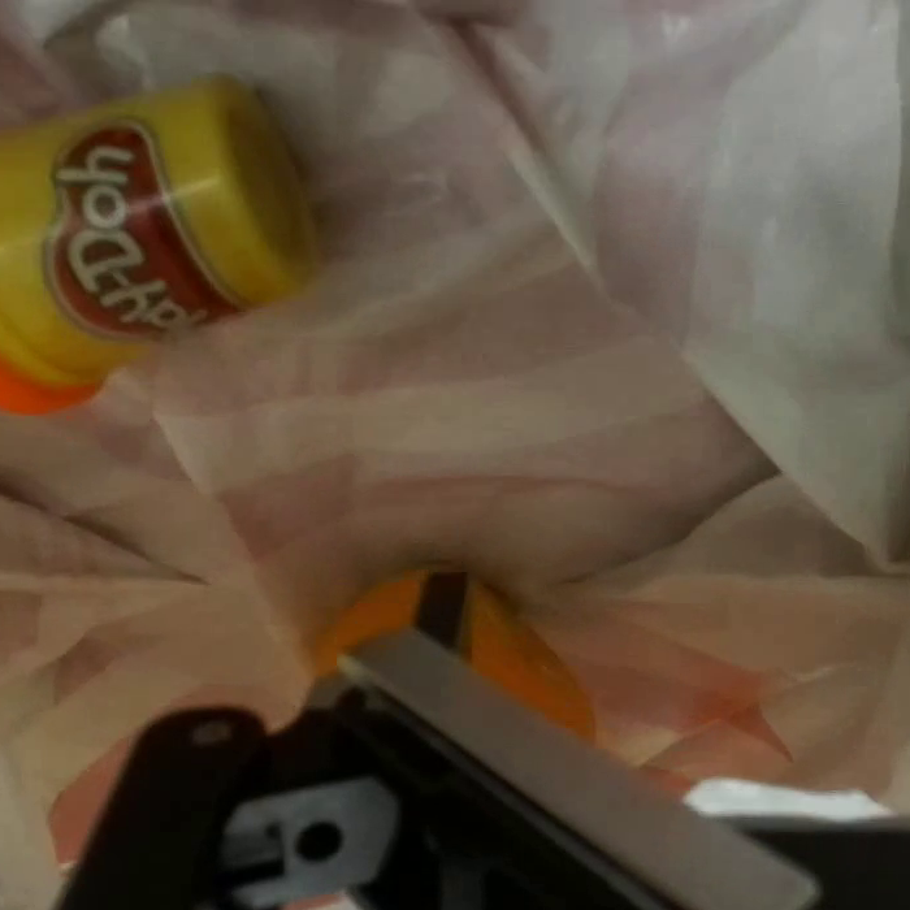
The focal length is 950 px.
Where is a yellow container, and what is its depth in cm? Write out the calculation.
Location: (89, 242)
Edges: (68, 115), (113, 371)
Apparent size = sqrt((113 - 68)^2 + (371 - 115)^2) = 260 px
True size ≈ 4.3 cm
Distance = focal length * true size / apparent size = 950 * 4.3 / 260 = 15.7 cm
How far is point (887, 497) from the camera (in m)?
0.209
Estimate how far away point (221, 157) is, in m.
0.151
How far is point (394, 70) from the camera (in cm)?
16.7
